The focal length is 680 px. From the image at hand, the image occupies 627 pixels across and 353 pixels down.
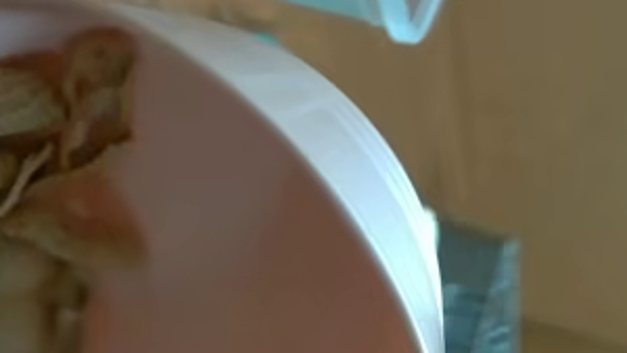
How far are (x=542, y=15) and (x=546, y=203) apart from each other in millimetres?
359

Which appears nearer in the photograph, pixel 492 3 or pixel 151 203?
pixel 151 203

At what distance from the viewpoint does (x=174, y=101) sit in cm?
11.8

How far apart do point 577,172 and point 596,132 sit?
0.091m

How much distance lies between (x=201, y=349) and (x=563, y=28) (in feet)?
1.809

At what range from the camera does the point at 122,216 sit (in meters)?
0.135

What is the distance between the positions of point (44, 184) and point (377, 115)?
15.36 inches

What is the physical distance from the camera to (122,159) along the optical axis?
0.129 m

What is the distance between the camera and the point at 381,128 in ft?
1.721

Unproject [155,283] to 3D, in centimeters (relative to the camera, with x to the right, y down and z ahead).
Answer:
(-2.9, 2.0, 13.8)

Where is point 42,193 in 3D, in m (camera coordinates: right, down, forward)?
(-0.048, 0.003, 0.135)

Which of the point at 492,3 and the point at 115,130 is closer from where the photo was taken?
the point at 115,130

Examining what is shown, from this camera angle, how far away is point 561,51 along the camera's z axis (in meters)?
0.626

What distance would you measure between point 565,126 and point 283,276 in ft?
2.197

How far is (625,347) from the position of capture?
123.0 cm

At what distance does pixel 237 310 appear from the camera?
0.434ft

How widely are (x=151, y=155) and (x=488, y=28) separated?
22.48 inches

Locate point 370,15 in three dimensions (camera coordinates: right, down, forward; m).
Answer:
(0.020, -0.056, 0.234)

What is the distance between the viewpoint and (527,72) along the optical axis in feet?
2.206

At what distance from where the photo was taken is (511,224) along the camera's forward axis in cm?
98.5
